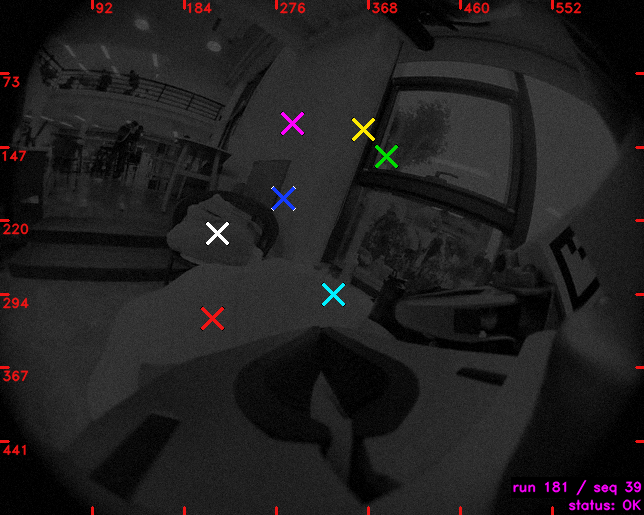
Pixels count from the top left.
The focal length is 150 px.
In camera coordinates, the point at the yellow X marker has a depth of 75cm.
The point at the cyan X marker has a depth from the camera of 51cm.
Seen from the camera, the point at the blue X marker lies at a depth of 92cm.
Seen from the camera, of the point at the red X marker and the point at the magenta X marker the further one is the point at the magenta X marker.
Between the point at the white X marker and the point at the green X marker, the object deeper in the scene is the point at the green X marker.
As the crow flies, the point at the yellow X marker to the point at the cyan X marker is 96cm.
